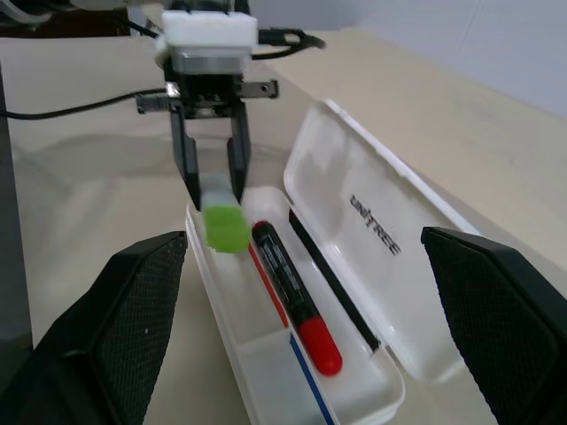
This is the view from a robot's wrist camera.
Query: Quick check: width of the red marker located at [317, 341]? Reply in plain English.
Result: roughly 1.7 centimetres
